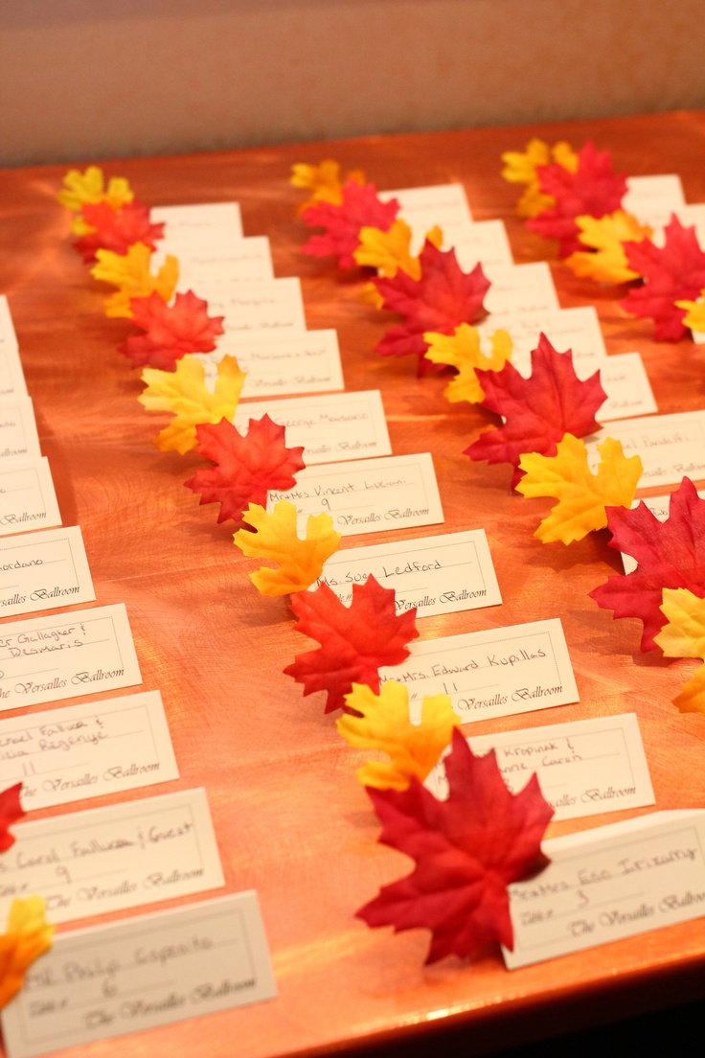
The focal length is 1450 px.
Let's figure out how wide the yellow maple leaf at x=579, y=486 is. Measure in meters. Number only.
0.055

Measure longest side of the white place card at x=570, y=764. Measure in meters. Number only.
0.086

Please give distance of the white place card at x=570, y=764 from the yellow maple leaf at x=579, y=486. Measure in meters. Number only.
0.134

